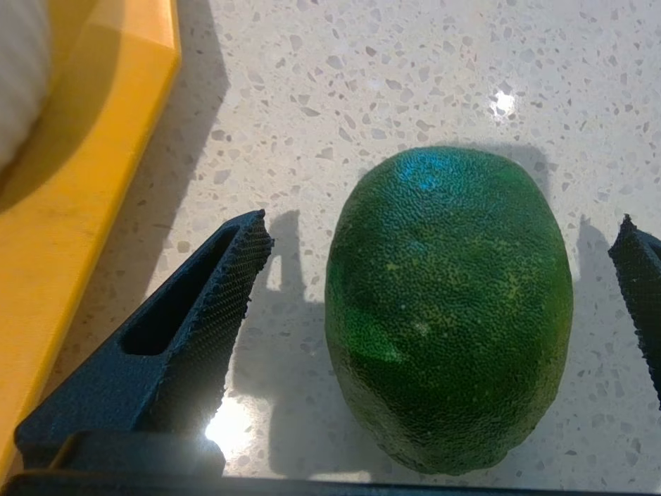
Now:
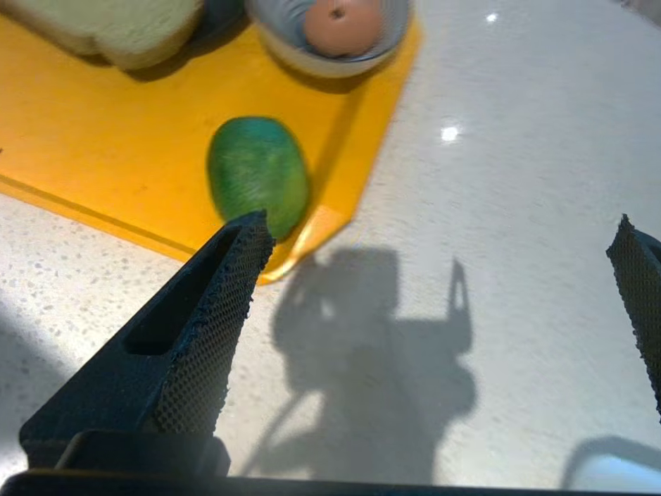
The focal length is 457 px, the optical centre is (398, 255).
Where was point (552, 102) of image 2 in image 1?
[595, 156]
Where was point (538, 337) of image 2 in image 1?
out of view
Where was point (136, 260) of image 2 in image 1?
out of view
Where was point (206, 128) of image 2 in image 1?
out of view
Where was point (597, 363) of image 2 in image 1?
out of view
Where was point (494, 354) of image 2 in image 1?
out of view
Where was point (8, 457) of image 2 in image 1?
out of view
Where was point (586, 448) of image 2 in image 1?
out of view
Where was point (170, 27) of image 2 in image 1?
out of view
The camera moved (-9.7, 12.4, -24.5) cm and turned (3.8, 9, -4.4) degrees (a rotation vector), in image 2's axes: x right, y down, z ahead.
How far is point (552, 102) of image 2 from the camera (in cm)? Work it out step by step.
Match in image 1: (595, 156)
Lens distortion: small
Corrected for the turn = (595, 156) rotated by (-3.8, -9, 4.4) degrees = (518, 203)
Parallax in y = 203 - 102 = 101 px
Pixels from centre = 203 - 255 = -52 px
Depth = (focal length · move down - pixels from centre · move ahead) / parallax = (457 · 12.4 - (-52) · (-24.5)) / 101 = (5666.8 - 1274) / 101 = 4392.8 / 101 = 43.5 cm
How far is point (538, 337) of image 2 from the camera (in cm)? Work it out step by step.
Match in image 1: out of view, so can't triangulate
Depth by eye ≈ 38.0 cm
